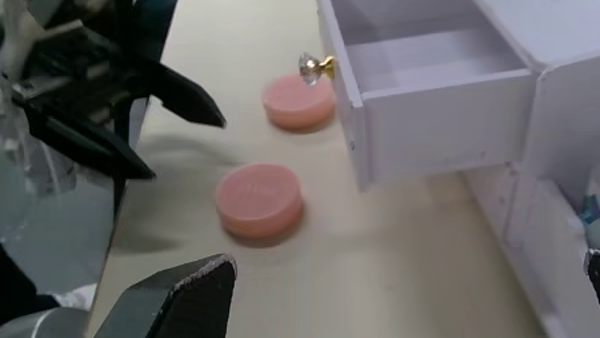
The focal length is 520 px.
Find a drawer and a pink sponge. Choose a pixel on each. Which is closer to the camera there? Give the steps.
Drawer: pixel (435, 91), depth ≈ 23.7 cm
Pink sponge: pixel (260, 198), depth ≈ 34.9 cm
Comparison: 23.7 < 34.9
Answer: drawer
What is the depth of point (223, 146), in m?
0.412
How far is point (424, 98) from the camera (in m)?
0.240
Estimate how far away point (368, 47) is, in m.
0.342
